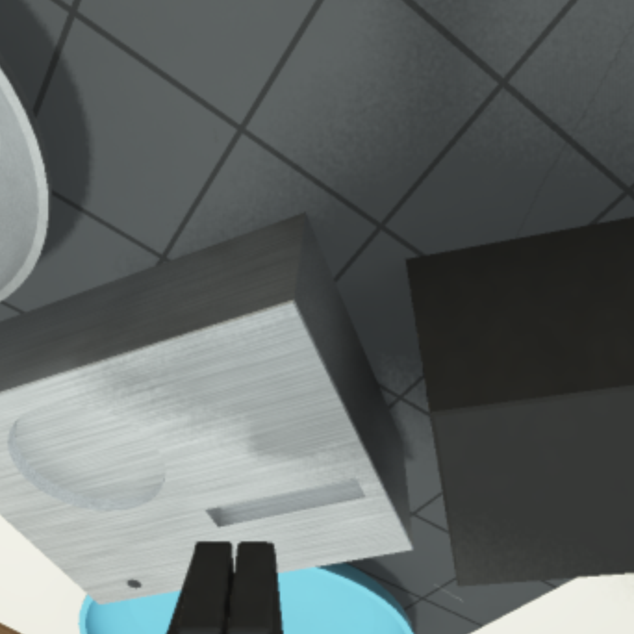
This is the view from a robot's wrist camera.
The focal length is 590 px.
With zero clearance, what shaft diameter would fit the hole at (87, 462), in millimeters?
50 millimetres
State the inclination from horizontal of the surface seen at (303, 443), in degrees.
0°
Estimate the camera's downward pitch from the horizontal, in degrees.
56°
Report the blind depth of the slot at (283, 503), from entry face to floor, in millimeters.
8 millimetres
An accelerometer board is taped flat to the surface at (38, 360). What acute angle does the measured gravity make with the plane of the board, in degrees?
0°
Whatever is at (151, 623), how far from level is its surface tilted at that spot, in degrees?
1°
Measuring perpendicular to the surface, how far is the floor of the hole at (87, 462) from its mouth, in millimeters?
5 millimetres
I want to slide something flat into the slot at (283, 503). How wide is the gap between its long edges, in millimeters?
10 millimetres
